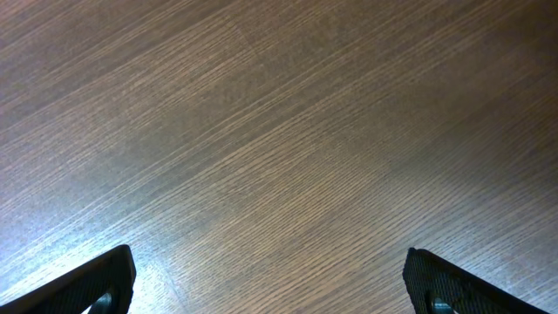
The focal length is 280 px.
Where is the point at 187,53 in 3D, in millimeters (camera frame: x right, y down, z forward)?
(-80, -93, 255)

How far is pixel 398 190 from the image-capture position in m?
0.237

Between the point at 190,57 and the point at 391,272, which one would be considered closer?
the point at 391,272

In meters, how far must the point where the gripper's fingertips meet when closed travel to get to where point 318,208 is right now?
0.149

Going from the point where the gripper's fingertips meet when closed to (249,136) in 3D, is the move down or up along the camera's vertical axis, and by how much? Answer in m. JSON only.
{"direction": "up", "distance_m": 0.052}

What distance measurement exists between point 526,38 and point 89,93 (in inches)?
15.39

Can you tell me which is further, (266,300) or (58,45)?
(58,45)

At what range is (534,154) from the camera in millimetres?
235

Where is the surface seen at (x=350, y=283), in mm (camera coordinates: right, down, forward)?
(61, 106, 232)

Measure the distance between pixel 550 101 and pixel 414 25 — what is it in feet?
0.430

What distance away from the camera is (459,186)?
0.236m

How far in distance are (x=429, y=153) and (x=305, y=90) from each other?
11.9cm

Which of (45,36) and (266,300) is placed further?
(45,36)

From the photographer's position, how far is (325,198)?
0.785 ft

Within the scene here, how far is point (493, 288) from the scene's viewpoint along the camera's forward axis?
0.065 metres

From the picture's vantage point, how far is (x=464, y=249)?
9.09 inches

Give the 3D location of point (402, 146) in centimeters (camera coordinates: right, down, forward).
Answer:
(10.7, -0.8, 24.0)

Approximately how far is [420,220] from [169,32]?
276 millimetres

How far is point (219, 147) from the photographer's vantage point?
247 mm

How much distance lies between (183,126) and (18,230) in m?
0.172

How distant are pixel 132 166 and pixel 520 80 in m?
0.345

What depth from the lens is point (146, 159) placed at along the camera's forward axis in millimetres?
248

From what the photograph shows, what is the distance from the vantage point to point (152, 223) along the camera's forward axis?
0.798 ft

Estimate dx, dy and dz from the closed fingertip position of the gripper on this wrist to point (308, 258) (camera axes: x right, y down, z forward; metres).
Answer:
(0.027, 0.051, 0.141)

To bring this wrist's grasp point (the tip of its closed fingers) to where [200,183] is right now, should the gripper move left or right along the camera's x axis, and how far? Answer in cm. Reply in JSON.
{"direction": "left", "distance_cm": 6.5}
